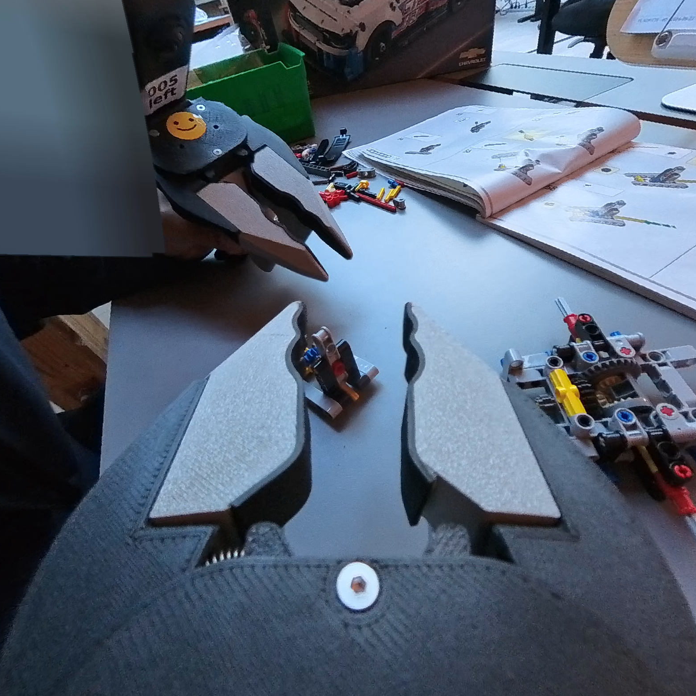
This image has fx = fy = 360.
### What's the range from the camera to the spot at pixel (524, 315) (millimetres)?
229 mm

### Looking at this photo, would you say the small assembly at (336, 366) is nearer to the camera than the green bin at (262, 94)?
yes

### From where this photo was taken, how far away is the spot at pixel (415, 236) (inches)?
12.5 in

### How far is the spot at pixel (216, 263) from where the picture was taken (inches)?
14.0 in

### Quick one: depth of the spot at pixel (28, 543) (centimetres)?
22.2 cm

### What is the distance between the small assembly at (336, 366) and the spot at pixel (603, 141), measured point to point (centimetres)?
33.9 cm

